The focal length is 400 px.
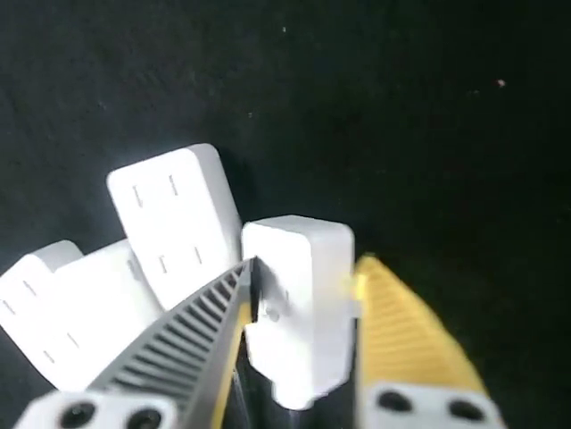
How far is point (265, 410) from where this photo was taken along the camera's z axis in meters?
0.15

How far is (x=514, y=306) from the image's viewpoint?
0.12 m

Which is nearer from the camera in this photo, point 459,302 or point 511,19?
point 511,19

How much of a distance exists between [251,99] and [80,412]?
0.09m

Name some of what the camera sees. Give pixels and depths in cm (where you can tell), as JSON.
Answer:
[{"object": "outlet sockets", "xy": [169, 214], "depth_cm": 12.2}, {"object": "white plug", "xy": [300, 314]}]

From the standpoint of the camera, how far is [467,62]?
0.11 m

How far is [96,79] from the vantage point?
0.13 meters

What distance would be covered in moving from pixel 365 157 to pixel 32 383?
0.15 meters

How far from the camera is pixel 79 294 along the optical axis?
0.418ft

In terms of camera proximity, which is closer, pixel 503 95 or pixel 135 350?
pixel 135 350

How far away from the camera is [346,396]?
14.1 centimetres

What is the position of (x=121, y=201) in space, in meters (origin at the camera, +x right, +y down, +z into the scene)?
(-0.047, -0.002, 0.124)

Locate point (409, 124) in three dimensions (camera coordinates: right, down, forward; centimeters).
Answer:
(3.8, -2.4, 11.7)

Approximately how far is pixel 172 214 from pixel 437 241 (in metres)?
0.08

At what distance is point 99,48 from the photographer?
124mm

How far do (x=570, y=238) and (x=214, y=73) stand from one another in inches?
4.47

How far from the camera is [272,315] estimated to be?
0.390ft
